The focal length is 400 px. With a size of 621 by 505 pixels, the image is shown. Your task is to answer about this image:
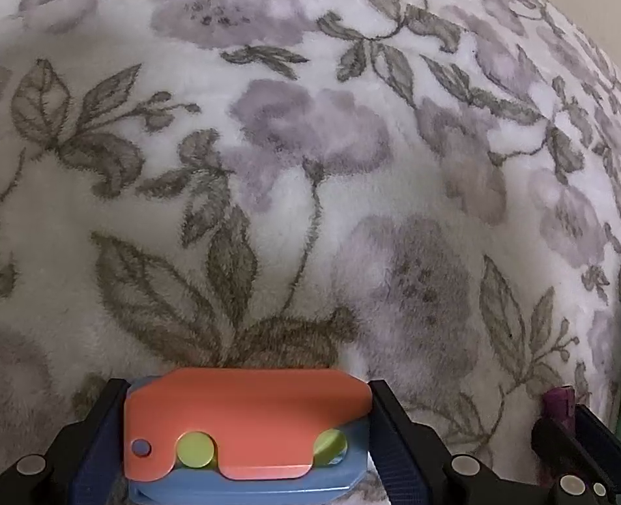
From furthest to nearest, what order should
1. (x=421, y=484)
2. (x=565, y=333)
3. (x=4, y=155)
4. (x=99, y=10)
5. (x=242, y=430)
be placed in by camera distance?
(x=565, y=333), (x=99, y=10), (x=4, y=155), (x=242, y=430), (x=421, y=484)

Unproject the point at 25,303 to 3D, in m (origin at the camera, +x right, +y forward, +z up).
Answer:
(-0.090, 0.103, -0.015)

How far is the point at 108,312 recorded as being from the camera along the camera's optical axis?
4.41 inches

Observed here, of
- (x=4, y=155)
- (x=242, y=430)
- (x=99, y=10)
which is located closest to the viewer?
(x=242, y=430)

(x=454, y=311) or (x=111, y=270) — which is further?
(x=454, y=311)

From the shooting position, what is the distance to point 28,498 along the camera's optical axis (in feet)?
0.168

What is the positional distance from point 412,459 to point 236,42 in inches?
6.59

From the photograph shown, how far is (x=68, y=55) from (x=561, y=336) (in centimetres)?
26.2

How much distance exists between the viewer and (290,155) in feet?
0.484

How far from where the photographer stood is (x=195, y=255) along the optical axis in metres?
0.126

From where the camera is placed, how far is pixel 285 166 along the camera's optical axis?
0.477ft

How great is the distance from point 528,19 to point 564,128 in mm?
122

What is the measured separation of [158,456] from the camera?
0.085 m

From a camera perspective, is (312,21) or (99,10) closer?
(99,10)

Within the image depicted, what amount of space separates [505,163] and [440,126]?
4.2 centimetres

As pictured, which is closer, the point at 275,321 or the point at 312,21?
the point at 275,321

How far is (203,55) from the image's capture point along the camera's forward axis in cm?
15.0

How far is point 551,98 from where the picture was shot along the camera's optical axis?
21.7cm

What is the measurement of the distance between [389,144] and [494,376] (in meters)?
0.106

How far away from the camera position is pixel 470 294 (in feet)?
0.514

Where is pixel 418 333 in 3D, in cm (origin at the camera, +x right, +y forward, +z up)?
(4.1, 14.4, -2.9)

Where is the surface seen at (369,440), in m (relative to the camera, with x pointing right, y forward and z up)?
(0.018, 0.104, -0.053)

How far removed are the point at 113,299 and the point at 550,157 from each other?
236 mm
